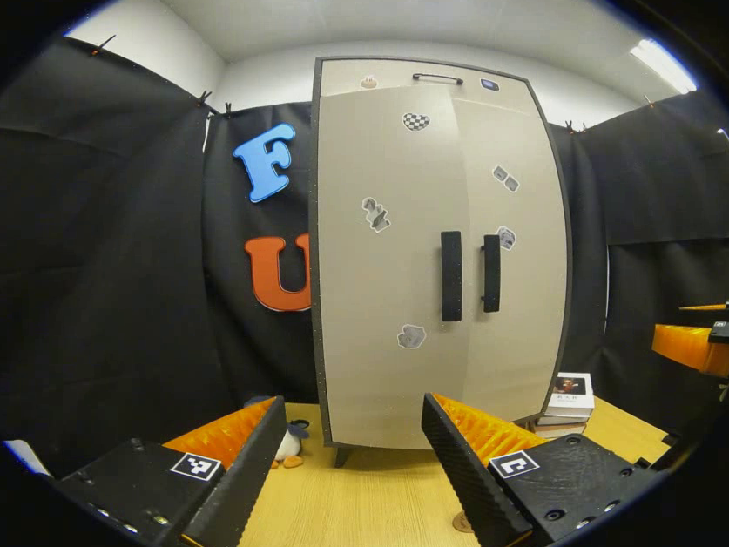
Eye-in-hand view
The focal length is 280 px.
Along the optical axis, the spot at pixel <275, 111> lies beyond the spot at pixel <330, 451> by 33.4 centimetres.
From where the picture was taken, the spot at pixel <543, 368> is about 46.0 centimetres away.
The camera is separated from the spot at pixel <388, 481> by 45.2 centimetres.
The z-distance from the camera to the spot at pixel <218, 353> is 96.1 centimetres.
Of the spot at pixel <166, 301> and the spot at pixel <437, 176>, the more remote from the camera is the spot at pixel <166, 301>.
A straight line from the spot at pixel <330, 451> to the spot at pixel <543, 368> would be 55.8 centimetres long.
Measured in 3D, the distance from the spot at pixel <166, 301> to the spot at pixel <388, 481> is 83.0 centimetres.
